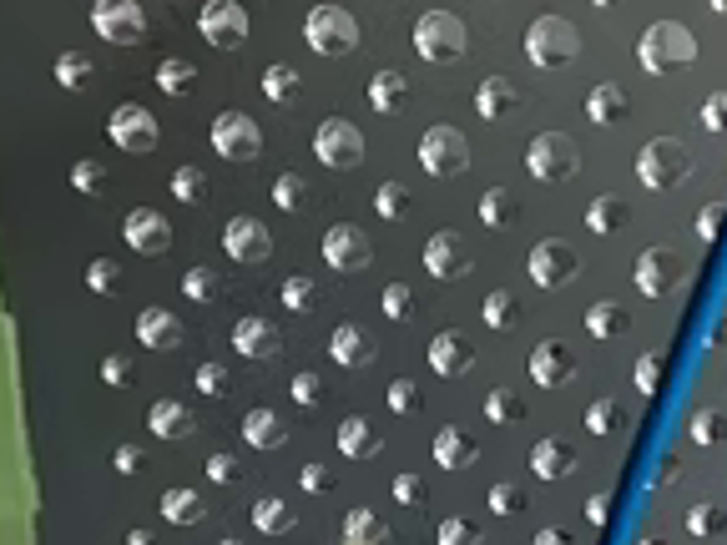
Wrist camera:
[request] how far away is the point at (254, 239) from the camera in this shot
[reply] 0.299m
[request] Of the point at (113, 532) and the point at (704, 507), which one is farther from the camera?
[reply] The point at (113, 532)
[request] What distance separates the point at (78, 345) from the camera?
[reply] 0.319m
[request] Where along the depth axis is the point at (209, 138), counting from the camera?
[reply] 0.293m
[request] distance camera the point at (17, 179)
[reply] 0.310m
